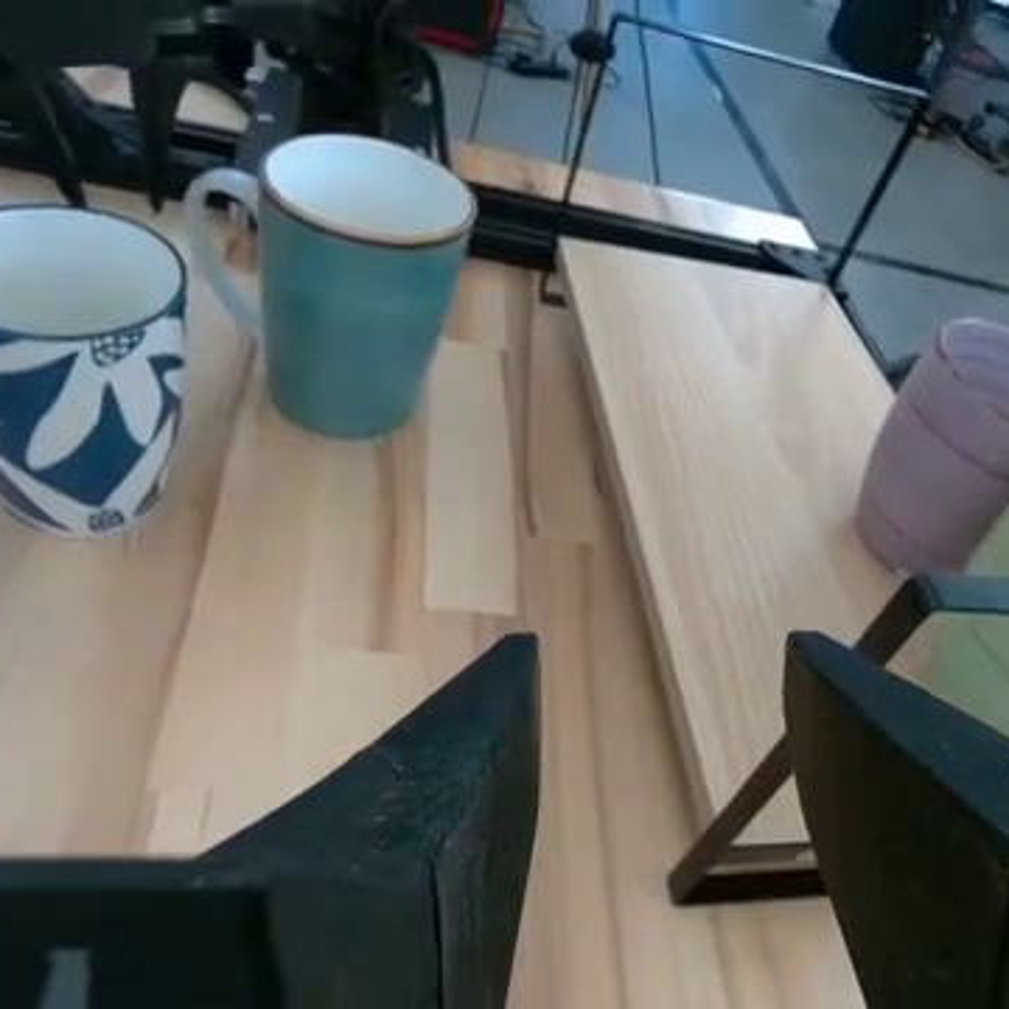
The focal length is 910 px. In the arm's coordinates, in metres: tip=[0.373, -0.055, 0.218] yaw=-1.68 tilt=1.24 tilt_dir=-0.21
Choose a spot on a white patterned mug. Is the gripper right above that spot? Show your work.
White patterned mug: pixel (43, 290)
Going straight down, the gripper lands: below the picture
Gap right in the picture: about -0.191 m
Gap up in the picture: about 0.249 m
Picture right, in the arm's axes = (cos(yaw), sin(yaw)) = (cos(-1.68), sin(-1.68)) = (-0.109, -0.994)
Picture up, in the arm's axes = (-sin(yaw), cos(yaw)) = (0.994, -0.109)
Move = gap right * picture right + gap up * picture up = -0.191 * (-0.109, -0.994) + 0.249 * (0.994, -0.109) = (0.268, 0.163) m
Goal = tip + move = (0.373, -0.055) + (0.268, 0.163) = (0.641, 0.108) m
Distance to move = sqrt(0.268^2 + 0.163^2) = 0.314 m
Lined up (within 0.02 m)? 0.314 >= 0.02, so no
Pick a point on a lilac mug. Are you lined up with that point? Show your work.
Lilac mug: pixel (1001, 407)
Going straight down, the gripper lands: below the picture
Gap right in the picture: about 0.182 m
Gap up in the picture: about 0.231 m
Picture right, in the arm's axes = (cos(yaw), sin(yaw)) = (cos(-1.68), sin(-1.68)) = (-0.109, -0.994)
Picture up, in the arm's axes = (-sin(yaw), cos(yaw)) = (0.994, -0.109)
Move = gap right * picture right + gap up * picture up = 0.182 * (-0.109, -0.994) + 0.231 * (0.994, -0.109) = (0.210, -0.206) m
Goal = tip + move = (0.373, -0.055) + (0.210, -0.206) = (0.583, -0.261) m
Distance to move = sqrt(0.210^2 + (-0.206)^2) = 0.294 m
Lined up (within 0.02 m)? 0.294 >= 0.02, so no
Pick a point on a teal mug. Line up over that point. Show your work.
Teal mug: pixel (360, 208)
Going straight down, the gripper lands: below the picture
Gap right in the picture: about -0.086 m
Gap up in the picture: about 0.320 m
Picture right, in the arm's axes = (cos(yaw), sin(yaw)) = (cos(-1.68), sin(-1.68)) = (-0.109, -0.994)
Picture up, in the arm's axes = (-sin(yaw), cos(yaw)) = (0.994, -0.109)
Move = gap right * picture right + gap up * picture up = -0.086 * (-0.109, -0.994) + 0.320 * (0.994, -0.109) = (0.327, 0.051) m
Goal = tip + move = (0.373, -0.055) + (0.327, 0.051) = (0.700, -0.004) m
Distance to move = sqrt(0.327^2 + 0.051^2) = 0.331 m
Lined up before the move (within 0.02 m)? 0.331 >= 0.02, so no
